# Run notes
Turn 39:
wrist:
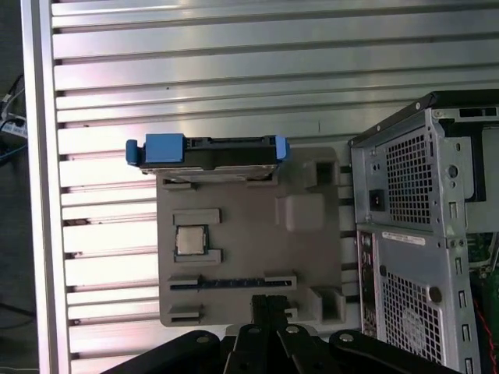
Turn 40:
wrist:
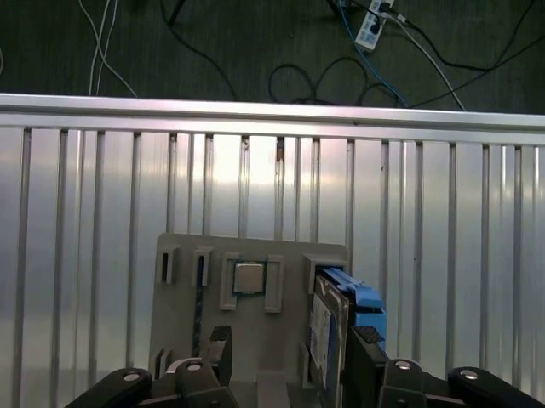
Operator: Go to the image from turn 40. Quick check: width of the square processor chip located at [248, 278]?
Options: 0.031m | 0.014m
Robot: 0.031m
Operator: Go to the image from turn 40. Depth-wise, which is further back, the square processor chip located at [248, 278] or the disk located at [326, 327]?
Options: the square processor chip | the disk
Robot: the square processor chip
